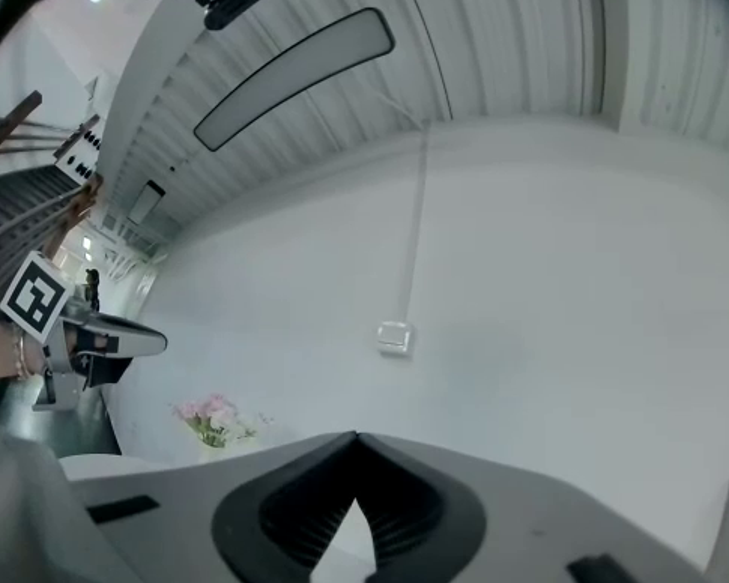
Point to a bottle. Bottle not found
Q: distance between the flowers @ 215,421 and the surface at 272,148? 180.8 cm
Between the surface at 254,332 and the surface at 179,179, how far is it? 225.4 cm
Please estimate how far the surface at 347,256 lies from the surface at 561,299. 70.1 cm
